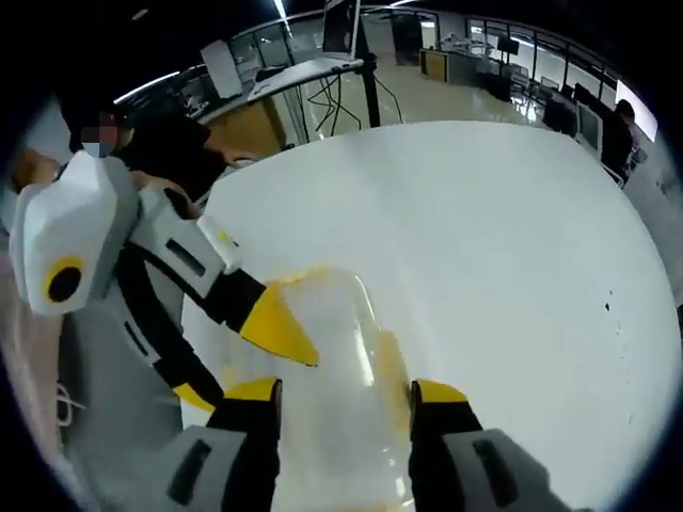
<question>How far off is the container at pixel x=342, y=320 from whoever took this picture?</question>
<answer>215mm</answer>
<question>Farther one, the spot at pixel x=417, y=414 or the spot at pixel x=343, y=326?</question>
<answer>the spot at pixel x=343, y=326</answer>
<question>From where the camera stands, is the spot at pixel x=337, y=373 or the spot at pixel x=312, y=218 closer?</question>
<answer>the spot at pixel x=337, y=373</answer>
